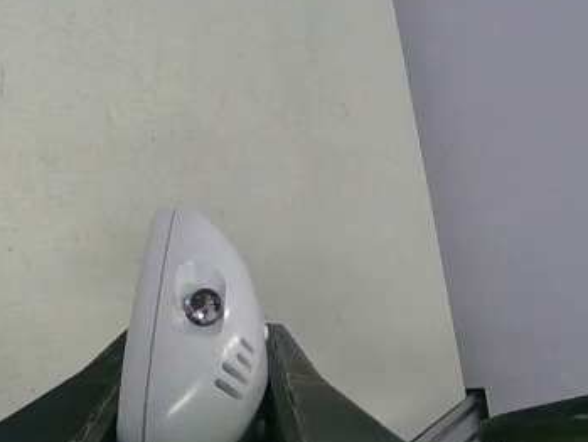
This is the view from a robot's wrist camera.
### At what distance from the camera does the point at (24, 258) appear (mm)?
Looks like 302 mm.

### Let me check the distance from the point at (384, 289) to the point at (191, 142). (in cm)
They're about 28.5 cm apart.

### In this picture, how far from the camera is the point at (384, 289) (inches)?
Looks like 25.2 in.

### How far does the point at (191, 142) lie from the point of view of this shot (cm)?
About 43.0 cm from the camera.

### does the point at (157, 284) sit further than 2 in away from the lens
yes

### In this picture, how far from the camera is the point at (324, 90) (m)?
0.614 m from the camera.

